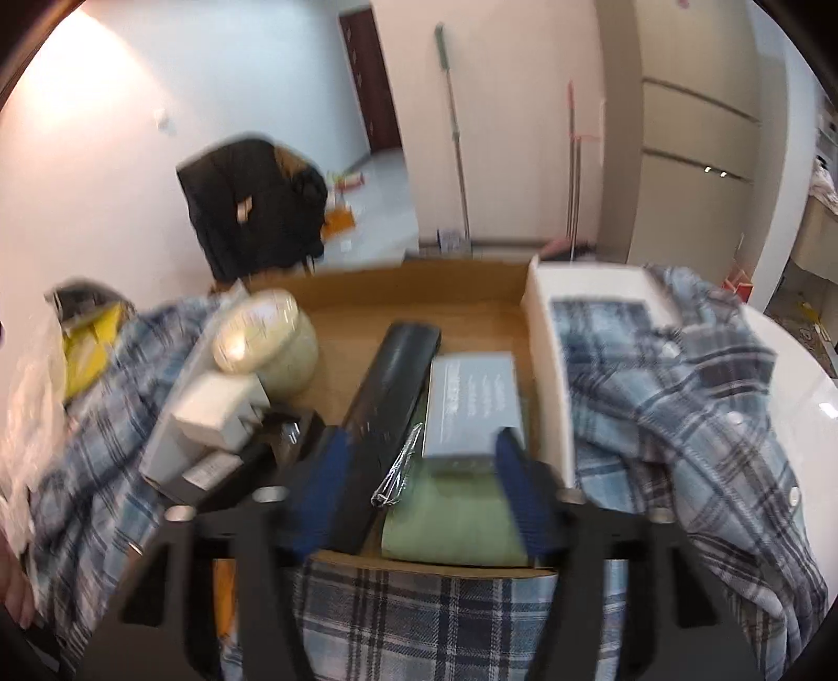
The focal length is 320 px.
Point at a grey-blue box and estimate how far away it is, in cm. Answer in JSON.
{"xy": [471, 403], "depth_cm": 15.9}
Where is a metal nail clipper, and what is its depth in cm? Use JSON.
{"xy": [401, 471], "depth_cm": 15.6}
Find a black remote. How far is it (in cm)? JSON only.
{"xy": [390, 388], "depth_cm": 18.7}
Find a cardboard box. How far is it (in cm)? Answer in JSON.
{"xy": [398, 283], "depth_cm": 22.9}
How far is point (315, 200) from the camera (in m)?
1.185
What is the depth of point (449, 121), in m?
1.164
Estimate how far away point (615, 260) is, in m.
1.143
